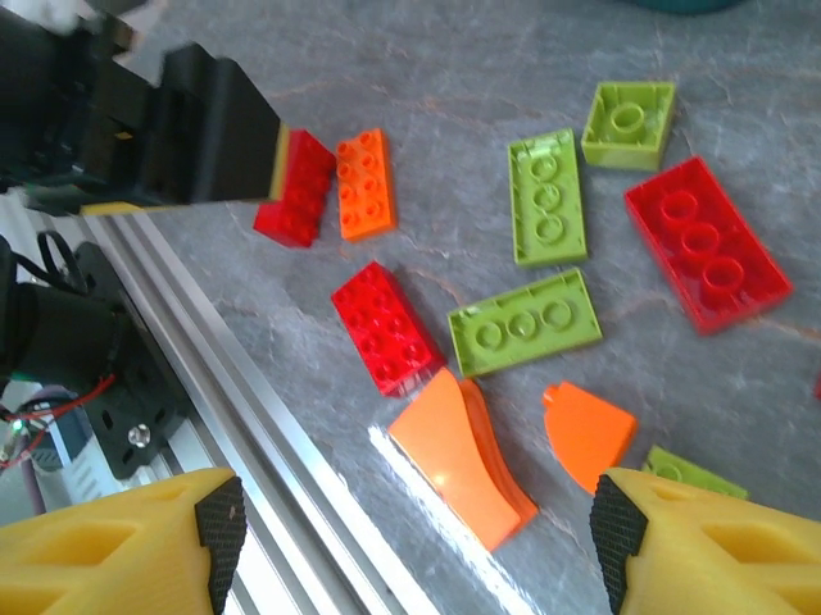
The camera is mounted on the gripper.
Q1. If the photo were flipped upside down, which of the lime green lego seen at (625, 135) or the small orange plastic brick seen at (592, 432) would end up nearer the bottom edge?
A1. the lime green lego

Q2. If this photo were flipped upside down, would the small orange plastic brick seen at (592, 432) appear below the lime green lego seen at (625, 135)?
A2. no

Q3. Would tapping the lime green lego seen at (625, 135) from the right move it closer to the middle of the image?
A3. yes

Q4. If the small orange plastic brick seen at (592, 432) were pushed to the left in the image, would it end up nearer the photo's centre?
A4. yes

